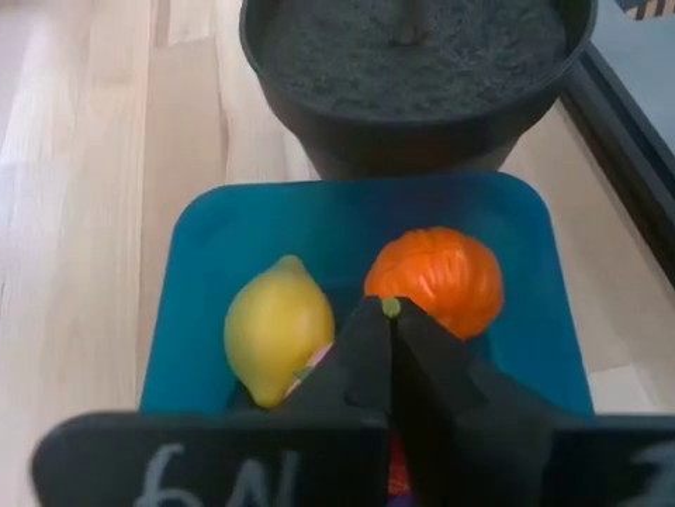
Would you say point [31, 65] or the yellow lemon seen at [277, 331] is farther from the camera? Answer in a sentence.

Point [31, 65] sits farther back.

Pick the nearer of point [350, 347] and point [415, 103]. Answer in a sentence.

Point [350, 347] is closer.

Distance of point [513, 266] from the lens? Answer in a sentence.

It's roughly 6.4 inches from the lens.

What distance is point [101, 182] from the camera at? Answer in a sentence.

I'd estimate 10.4 inches.

Say the depth of point [603, 226]. Tell me briefly.

Maybe 8.6 inches.

How long would a straight line from the yellow lemon seen at [277, 331] to point [350, 347] be? Answer in a sentence.

It comes to 3.6 inches.

Work out how far point [491, 131] is from the camera's viewpoint. Tell me briefly.

5.4 inches from the camera.

